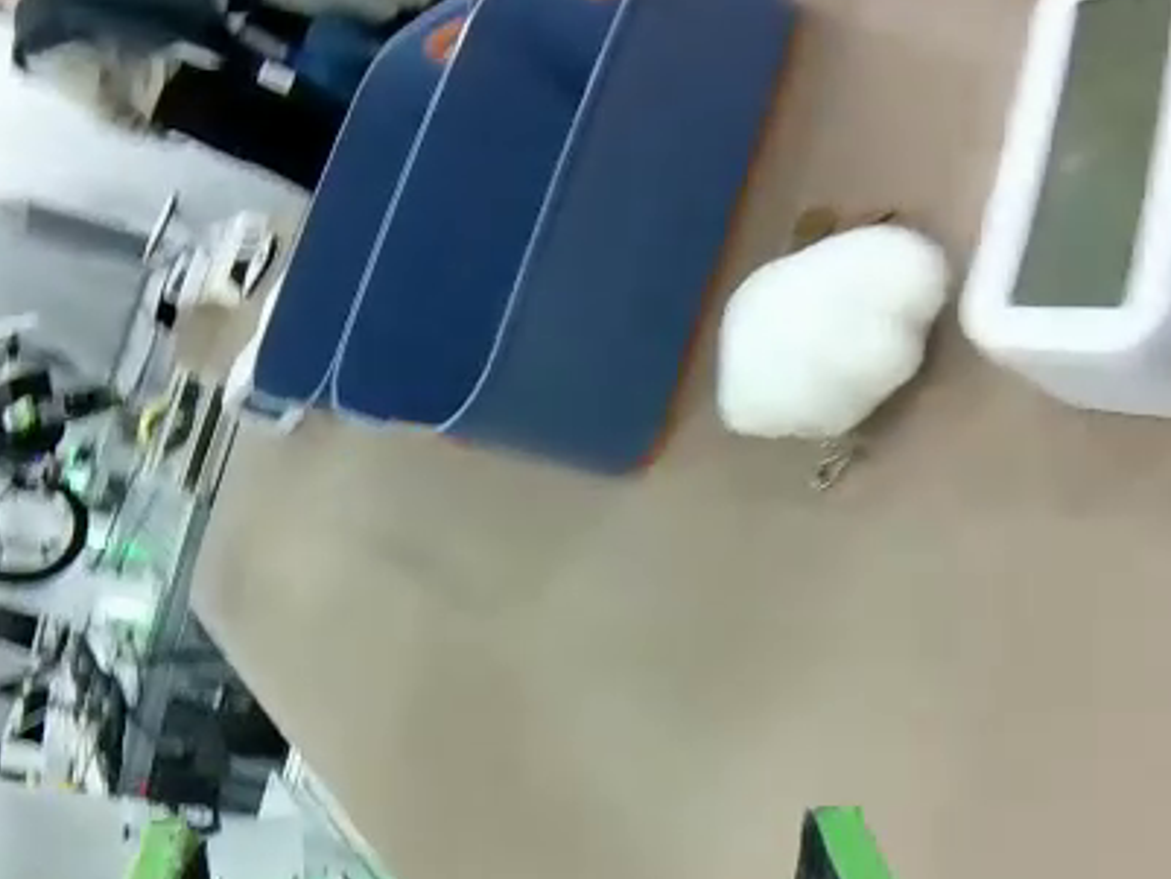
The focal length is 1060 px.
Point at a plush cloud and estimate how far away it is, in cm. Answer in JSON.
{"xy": [833, 331], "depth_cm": 34.0}
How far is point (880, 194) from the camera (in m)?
0.395
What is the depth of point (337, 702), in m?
0.711
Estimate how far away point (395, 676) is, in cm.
64.1
